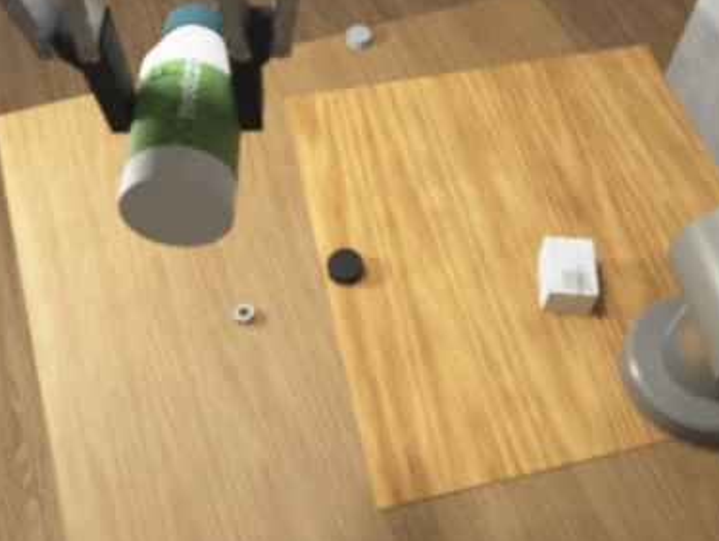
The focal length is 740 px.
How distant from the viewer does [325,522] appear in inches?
23.15

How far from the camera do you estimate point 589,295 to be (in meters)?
0.655

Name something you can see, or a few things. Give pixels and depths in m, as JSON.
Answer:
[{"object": "box", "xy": [568, 276], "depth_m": 0.664}, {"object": "bottle", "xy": [183, 137], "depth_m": 0.280}, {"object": "cap", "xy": [345, 266], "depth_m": 0.699}]

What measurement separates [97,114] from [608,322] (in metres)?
0.578

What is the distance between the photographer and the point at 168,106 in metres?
0.289

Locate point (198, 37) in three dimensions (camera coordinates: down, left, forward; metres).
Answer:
(-0.096, 0.066, 0.316)

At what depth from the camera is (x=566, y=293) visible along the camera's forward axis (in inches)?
25.81

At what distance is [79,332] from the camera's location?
26.95 inches

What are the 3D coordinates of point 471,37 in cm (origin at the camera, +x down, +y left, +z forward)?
(-27.9, -13.5, 89.2)

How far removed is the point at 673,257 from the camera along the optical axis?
555mm

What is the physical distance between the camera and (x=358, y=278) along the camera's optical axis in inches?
27.68

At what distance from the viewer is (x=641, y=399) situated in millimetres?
614
